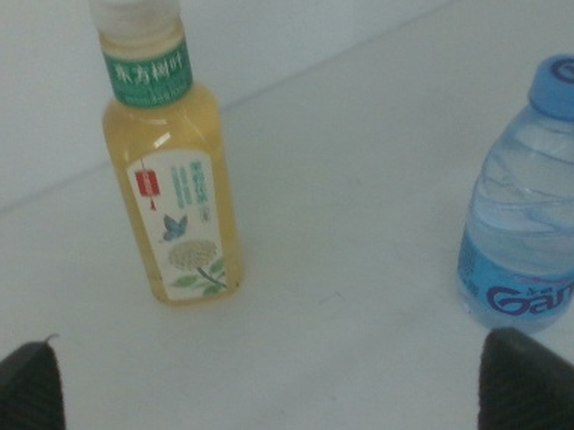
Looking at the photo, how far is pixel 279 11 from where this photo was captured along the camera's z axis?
0.553m

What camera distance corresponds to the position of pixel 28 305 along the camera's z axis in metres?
0.444

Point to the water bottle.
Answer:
(536, 202)

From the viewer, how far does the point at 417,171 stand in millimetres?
508

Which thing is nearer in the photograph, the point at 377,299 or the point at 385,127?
the point at 377,299

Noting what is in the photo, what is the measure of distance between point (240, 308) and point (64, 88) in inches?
7.96

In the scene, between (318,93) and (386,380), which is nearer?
(386,380)

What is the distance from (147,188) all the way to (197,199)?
2.7cm

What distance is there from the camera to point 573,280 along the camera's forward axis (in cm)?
36.8

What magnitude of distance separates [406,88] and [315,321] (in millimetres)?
249

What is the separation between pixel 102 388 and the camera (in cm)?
39.7

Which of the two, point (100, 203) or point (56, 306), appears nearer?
point (56, 306)

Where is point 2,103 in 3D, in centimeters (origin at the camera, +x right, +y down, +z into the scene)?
(-19.4, -7.6, 46.0)

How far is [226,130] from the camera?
558 mm

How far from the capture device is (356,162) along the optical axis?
0.521 metres

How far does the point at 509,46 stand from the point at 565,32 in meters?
0.054

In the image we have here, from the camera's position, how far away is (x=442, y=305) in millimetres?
423

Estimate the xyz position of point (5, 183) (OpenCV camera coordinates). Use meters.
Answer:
(-0.208, -0.023, 0.498)

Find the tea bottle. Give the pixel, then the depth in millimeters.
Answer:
(170,165), 340 millimeters
